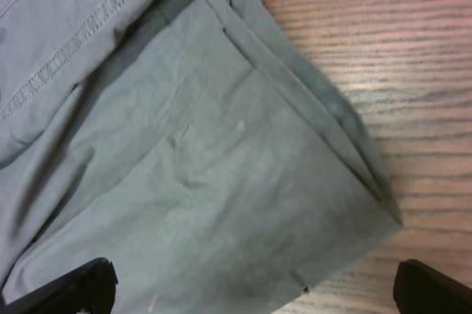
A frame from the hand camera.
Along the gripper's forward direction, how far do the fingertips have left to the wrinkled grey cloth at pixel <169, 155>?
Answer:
0.110 meters.
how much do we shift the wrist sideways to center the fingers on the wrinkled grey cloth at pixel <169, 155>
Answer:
Left: 0.056 meters.
